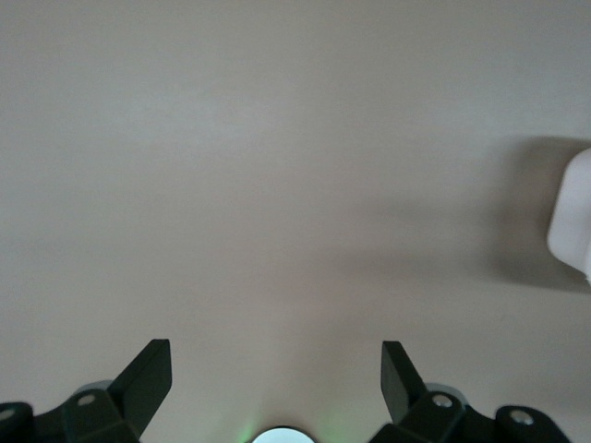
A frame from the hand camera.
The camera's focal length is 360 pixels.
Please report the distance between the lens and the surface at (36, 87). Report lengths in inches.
24.0
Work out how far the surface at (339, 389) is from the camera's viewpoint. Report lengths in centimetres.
69.5
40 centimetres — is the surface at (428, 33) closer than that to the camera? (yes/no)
no
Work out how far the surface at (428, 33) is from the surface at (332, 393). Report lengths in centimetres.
66.5
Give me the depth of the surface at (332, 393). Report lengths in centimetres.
69.8
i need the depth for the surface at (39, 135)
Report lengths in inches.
24.6
